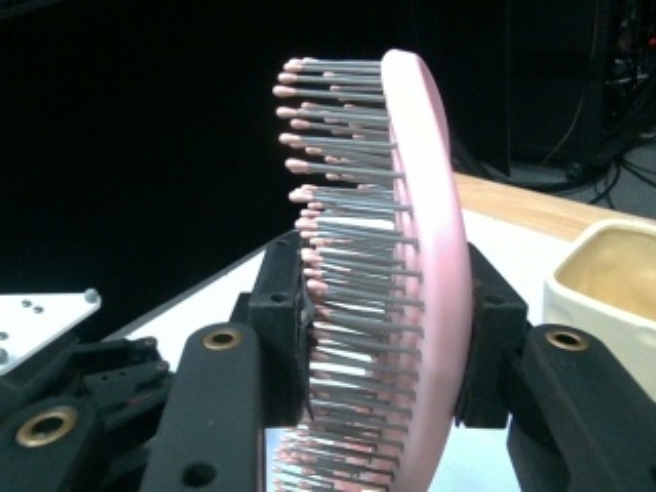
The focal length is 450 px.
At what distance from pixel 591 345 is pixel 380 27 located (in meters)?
1.485

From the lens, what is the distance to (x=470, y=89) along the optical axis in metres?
1.397

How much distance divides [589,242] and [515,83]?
4.838 ft

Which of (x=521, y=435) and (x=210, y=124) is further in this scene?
(x=210, y=124)

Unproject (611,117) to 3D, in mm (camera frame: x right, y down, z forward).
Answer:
(995, -450, 1561)

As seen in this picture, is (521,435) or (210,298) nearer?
(521,435)

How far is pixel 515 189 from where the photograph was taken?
569mm

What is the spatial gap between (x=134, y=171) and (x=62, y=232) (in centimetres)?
21.7

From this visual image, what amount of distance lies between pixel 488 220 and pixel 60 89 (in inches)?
35.92

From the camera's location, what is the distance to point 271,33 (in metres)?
1.174

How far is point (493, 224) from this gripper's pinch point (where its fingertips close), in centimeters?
41.7

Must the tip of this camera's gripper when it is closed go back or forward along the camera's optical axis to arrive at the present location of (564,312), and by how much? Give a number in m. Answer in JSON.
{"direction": "forward", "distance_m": 0.137}

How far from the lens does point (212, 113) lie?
3.793ft

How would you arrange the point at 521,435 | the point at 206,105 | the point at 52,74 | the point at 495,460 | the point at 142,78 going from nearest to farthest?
the point at 521,435
the point at 495,460
the point at 52,74
the point at 142,78
the point at 206,105

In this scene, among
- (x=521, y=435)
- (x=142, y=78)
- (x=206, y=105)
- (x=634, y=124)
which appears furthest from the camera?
(x=634, y=124)

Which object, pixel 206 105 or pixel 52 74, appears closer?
pixel 52 74

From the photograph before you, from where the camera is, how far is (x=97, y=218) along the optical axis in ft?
3.496

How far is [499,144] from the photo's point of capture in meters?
1.399

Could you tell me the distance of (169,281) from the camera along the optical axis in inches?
49.23

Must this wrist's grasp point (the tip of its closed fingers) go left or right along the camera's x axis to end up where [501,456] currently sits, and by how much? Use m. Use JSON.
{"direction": "right", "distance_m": 0.104}

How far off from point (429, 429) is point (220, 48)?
1192 millimetres

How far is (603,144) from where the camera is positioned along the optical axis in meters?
1.543

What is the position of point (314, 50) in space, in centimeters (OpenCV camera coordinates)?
(-3.9, -56.1, 127.1)

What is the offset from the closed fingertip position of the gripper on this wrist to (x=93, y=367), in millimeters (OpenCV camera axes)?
(-144, 65, 144)

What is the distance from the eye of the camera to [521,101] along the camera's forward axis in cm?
157.1

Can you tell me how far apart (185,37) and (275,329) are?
1147 millimetres

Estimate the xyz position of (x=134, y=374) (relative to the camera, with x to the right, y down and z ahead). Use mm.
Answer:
(-117, 77, 266)
